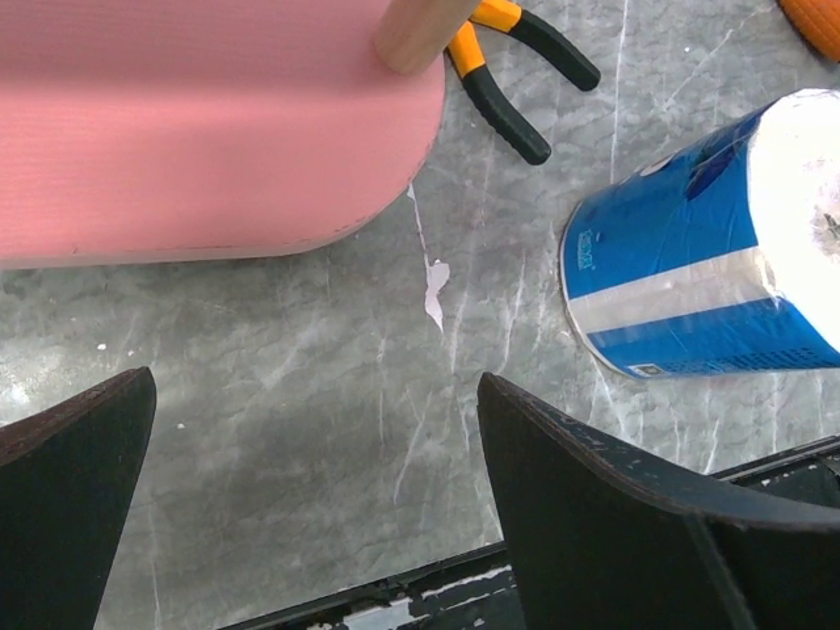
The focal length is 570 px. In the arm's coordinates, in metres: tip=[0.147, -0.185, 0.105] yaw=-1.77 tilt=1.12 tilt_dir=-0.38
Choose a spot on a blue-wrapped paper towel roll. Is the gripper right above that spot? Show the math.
Blue-wrapped paper towel roll: at (730, 250)
Going straight down, the gripper lands at: (245, 402)
Gap right in the image ≈ 0.160 m
Gap up in the image ≈ 0.055 m
Image right, in the arm's axes = (cos(yaw), sin(yaw)) = (cos(-1.77), sin(-1.77)) = (-0.198, -0.980)
Image up, in the arm's axes = (-sin(yaw), cos(yaw)) = (0.980, -0.198)
Move = gap right × image right + gap up × image up = 0.160 × (-0.198, -0.980) + 0.055 × (0.980, -0.198) = (0.022, -0.168) m
Target = tip + move = (0.147, -0.185) + (0.022, -0.168) = (0.169, -0.353) m
Distance to move = √(0.022² + (-0.168)²) = 0.169 m
Lined up (within 0.02 m)? 0.169 ≥ 0.02, so no
